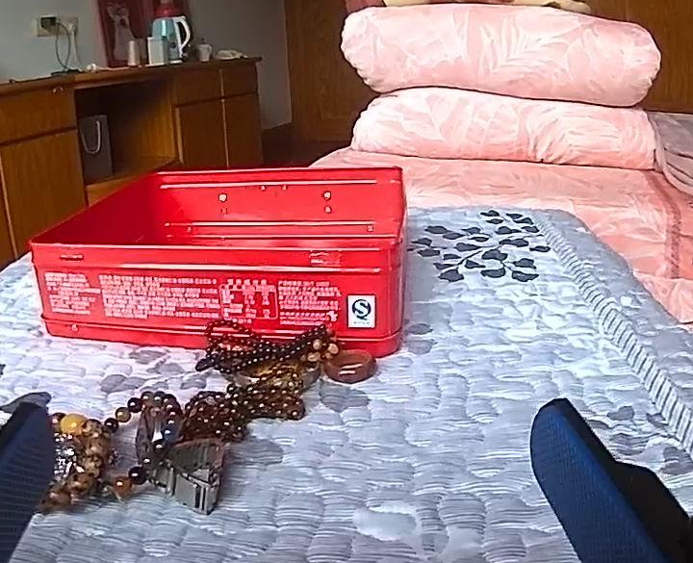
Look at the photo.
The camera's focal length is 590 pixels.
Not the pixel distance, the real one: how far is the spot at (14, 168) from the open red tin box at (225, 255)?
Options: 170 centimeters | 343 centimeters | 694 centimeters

170 centimeters

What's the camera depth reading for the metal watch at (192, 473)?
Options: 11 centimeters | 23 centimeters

23 centimeters

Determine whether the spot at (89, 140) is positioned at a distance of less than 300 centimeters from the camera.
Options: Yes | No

Yes

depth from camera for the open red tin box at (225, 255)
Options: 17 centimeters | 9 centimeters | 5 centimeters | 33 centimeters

33 centimeters

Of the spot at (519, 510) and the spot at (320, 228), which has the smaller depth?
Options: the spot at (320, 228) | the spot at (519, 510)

the spot at (519, 510)

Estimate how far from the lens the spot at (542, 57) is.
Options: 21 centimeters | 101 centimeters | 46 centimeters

101 centimeters

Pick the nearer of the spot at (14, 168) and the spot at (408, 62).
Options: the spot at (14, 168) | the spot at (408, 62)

the spot at (408, 62)

